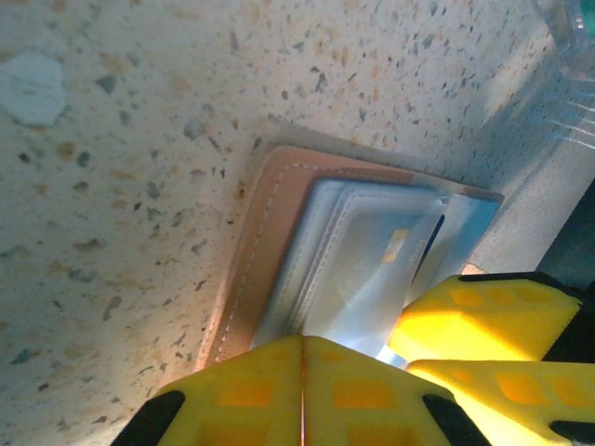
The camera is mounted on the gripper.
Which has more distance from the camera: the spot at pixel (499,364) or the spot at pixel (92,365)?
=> The spot at pixel (499,364).
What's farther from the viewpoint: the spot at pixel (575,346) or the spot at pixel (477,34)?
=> The spot at pixel (575,346).
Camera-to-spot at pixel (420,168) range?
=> 11.8 centimeters.
